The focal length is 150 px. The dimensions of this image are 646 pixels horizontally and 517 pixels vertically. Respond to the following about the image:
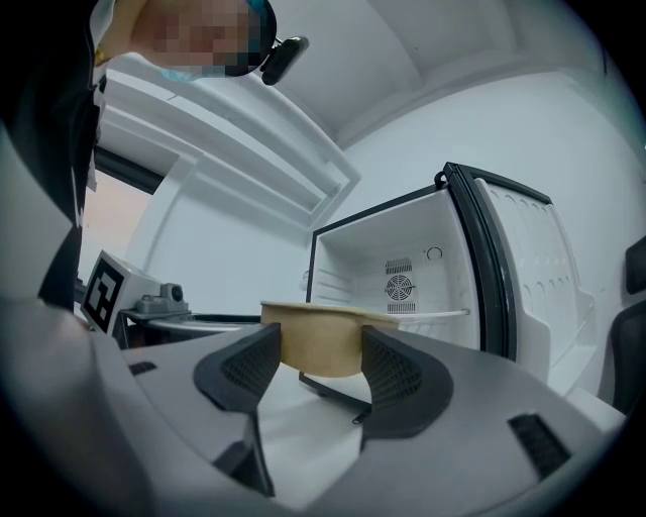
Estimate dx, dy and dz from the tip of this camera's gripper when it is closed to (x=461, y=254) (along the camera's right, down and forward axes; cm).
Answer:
(26.0, -5.2, 11.7)

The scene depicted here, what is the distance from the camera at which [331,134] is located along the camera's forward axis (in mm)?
1618

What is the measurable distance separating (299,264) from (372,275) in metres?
0.693

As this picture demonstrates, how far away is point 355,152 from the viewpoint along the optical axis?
3.906 feet

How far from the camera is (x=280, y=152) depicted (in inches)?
33.44

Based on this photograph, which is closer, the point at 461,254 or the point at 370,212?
the point at 461,254

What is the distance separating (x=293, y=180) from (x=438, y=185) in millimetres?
1048

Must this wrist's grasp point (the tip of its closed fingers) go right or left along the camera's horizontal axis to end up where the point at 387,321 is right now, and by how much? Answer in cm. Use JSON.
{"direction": "right", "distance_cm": 5.4}

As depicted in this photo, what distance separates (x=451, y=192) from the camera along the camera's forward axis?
24.2 cm

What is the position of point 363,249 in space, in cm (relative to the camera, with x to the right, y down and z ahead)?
(14.8, -1.6, 55.3)

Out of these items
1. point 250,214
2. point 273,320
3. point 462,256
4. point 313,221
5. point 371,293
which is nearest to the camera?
point 273,320

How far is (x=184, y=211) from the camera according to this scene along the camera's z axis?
644mm

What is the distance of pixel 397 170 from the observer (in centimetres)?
81.5

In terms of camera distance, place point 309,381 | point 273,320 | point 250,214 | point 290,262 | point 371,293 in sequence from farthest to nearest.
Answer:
point 290,262
point 250,214
point 371,293
point 309,381
point 273,320

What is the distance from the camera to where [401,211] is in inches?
13.24

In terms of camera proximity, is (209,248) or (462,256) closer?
(462,256)

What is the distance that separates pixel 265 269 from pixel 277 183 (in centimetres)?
68.0

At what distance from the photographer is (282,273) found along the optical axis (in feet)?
3.320

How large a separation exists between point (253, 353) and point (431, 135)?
1244mm

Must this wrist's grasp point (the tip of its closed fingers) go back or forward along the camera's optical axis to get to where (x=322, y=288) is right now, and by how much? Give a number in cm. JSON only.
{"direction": "forward", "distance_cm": 35.2}

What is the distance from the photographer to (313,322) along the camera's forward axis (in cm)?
9.2

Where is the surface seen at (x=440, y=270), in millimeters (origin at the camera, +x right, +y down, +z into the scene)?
(348, 47, 389)

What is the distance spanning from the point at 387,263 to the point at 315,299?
0.284m

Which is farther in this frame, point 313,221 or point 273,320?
point 313,221

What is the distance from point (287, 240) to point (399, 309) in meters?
0.888

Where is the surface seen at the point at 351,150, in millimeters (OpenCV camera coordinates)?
(259, -963, 1251)

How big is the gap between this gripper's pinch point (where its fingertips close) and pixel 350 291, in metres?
0.473
